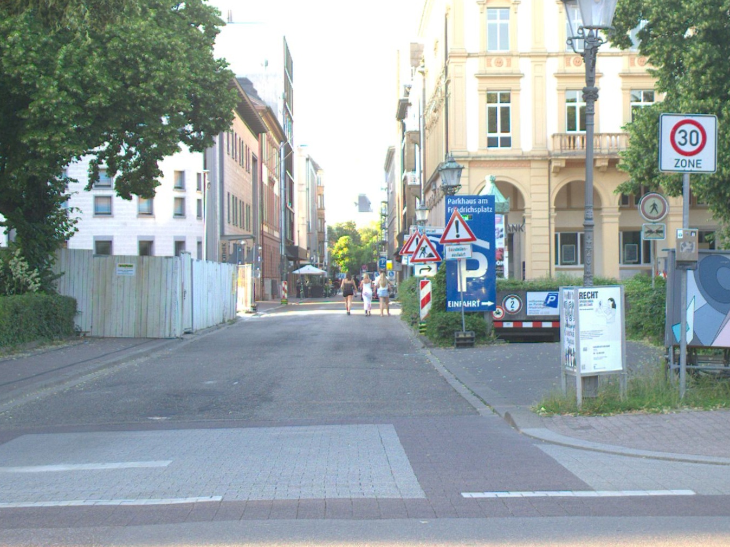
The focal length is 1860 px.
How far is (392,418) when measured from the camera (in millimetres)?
18571

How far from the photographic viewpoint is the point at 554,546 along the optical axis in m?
9.19

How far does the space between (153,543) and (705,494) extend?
151 inches

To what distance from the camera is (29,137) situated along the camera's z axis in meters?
42.6

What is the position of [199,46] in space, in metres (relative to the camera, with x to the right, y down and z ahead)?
(-3.74, -5.10, 42.10)

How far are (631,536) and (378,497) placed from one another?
2.32m

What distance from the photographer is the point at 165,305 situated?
4567cm

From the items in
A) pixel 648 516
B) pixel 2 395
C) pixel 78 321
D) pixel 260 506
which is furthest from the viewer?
pixel 78 321

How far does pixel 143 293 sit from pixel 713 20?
1820 cm

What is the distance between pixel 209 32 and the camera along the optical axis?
42566 mm

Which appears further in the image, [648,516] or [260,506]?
[260,506]

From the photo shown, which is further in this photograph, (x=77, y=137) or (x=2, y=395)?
(x=77, y=137)

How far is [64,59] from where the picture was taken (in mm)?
40814

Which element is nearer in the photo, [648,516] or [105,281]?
[648,516]

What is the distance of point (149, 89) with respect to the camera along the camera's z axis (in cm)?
4025

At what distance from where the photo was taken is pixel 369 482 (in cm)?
1246

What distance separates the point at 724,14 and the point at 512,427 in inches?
1445

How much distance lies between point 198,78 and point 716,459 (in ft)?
89.9

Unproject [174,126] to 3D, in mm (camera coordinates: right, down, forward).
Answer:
(-4130, -3173, 40359)

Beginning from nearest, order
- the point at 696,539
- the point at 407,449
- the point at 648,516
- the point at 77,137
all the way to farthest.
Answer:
the point at 696,539
the point at 648,516
the point at 407,449
the point at 77,137

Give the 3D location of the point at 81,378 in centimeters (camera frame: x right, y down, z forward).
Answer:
(-423, 156, 2774)

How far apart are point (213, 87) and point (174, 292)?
6317 mm

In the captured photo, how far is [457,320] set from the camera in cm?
4082
